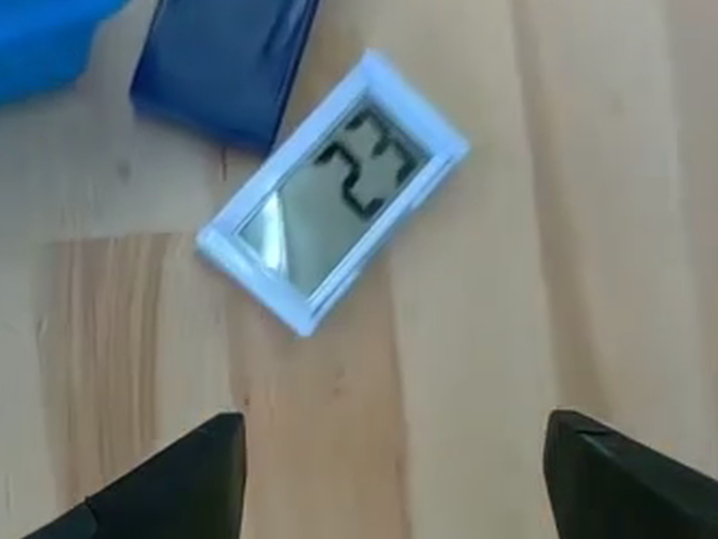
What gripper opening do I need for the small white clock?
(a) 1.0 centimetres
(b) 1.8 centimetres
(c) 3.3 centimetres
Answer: (c)
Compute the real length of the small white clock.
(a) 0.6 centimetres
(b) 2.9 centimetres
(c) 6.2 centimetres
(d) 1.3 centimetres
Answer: (c)
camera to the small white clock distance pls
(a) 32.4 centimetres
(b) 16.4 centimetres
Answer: (b)
